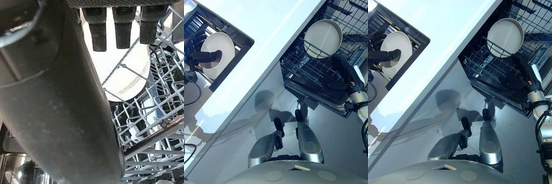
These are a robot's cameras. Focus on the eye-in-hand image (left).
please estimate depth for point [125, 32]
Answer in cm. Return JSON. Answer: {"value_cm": 15.5}
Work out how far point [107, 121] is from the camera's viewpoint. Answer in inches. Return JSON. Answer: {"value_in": 3.3}
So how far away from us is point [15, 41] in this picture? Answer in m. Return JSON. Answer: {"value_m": 0.051}
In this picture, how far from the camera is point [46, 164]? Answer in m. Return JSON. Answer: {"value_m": 0.085}
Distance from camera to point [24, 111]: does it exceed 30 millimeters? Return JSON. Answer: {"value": true}
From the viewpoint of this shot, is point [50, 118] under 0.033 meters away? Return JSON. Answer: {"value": false}
